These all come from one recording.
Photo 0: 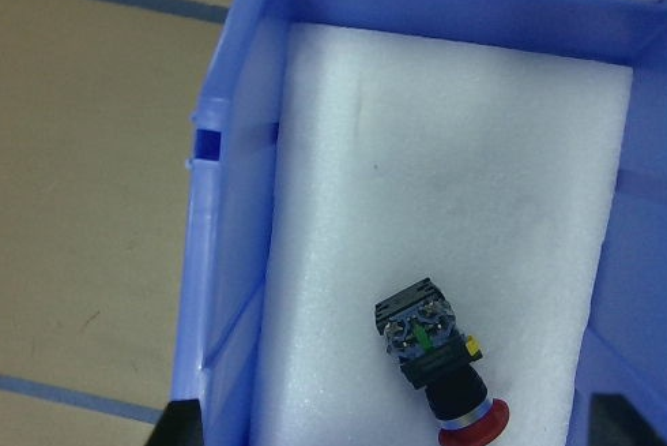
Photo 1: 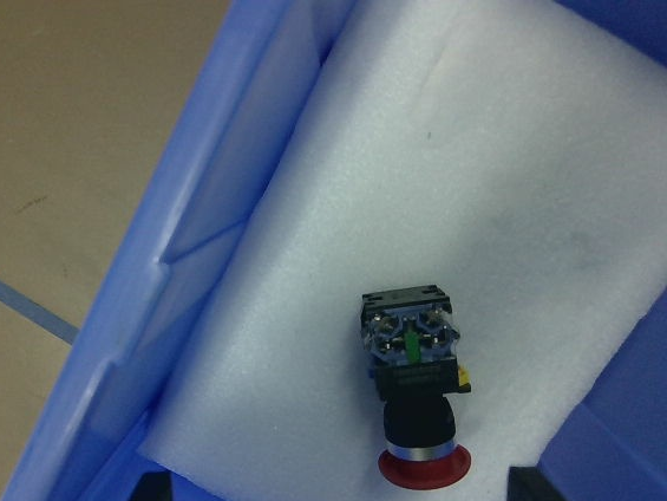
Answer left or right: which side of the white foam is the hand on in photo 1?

Left.

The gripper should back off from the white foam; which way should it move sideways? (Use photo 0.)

Left.

